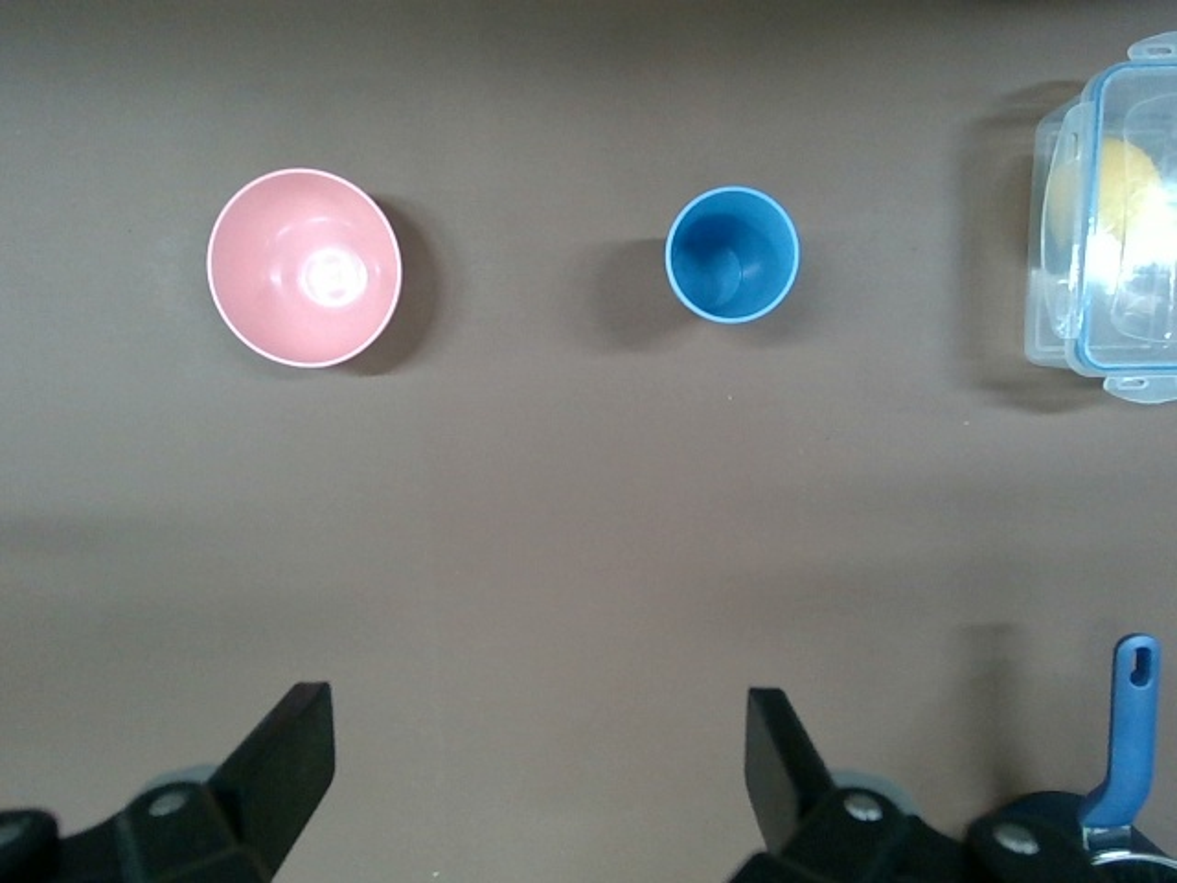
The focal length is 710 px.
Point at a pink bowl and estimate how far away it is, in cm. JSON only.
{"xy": [304, 252], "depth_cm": 52.8}
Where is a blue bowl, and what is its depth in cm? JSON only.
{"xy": [732, 247], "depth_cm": 52.8}
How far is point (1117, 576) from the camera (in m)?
0.57
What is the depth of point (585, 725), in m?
0.59
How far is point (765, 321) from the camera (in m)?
0.55
